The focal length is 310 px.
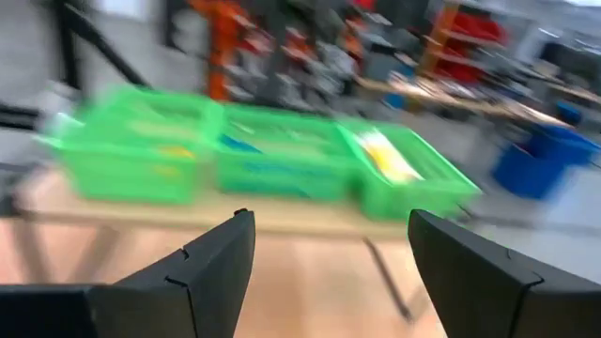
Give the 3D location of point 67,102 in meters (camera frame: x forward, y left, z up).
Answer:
(0.546, 0.429, 0.124)

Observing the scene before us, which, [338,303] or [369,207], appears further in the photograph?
[338,303]

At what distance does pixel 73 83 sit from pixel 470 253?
26.74 inches

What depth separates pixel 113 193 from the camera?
25.5 cm

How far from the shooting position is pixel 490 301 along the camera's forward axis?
6.6cm

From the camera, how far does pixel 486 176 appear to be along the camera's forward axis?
9.903ft

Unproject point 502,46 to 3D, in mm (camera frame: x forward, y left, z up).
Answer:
(3687, -2478, 1531)

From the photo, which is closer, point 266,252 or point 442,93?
point 266,252

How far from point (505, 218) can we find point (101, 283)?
276.7cm

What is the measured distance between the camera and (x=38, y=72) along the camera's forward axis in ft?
8.609

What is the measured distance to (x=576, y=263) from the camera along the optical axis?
2.028 m

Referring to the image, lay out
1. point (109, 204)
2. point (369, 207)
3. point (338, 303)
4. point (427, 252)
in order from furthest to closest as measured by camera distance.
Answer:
point (338, 303), point (369, 207), point (109, 204), point (427, 252)

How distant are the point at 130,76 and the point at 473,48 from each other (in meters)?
4.198

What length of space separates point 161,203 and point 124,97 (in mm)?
152

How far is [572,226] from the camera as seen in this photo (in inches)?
97.40

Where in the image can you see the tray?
(254,149)

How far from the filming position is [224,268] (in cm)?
7.6

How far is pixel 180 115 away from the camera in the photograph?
0.361 meters
